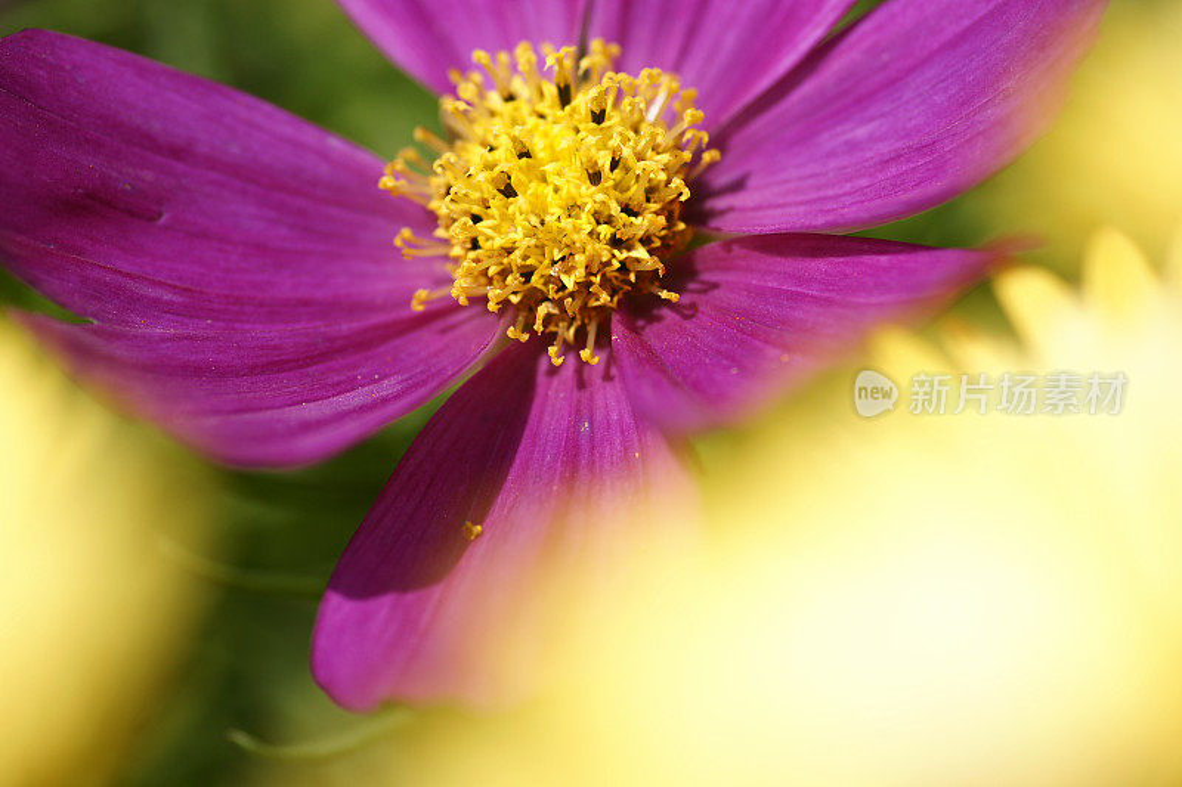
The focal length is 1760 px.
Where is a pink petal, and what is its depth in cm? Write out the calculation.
Position in the image: (525, 517)
Opposite edges: (336, 700), (613, 375)
Size in pixels = sqrt((613 - 336)^2 + (700 - 375)^2) = 427 px
True size ≈ 1.9 cm
Distance = focal length * true size / size in pixels = 1760 * 1.9 / 427 = 7.8 cm
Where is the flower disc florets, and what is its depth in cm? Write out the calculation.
Position in the image: (556, 188)
Opposite edges: (417, 306), (674, 78)
Size in pixels = sqrt((674 - 417)^2 + (306 - 78)^2) = 344 px
True size ≈ 1.7 cm
Distance = focal length * true size / size in pixels = 1760 * 1.7 / 344 = 8.7 cm
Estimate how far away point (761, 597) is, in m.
0.07
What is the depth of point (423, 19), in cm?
9.6
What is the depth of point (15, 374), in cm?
8.5
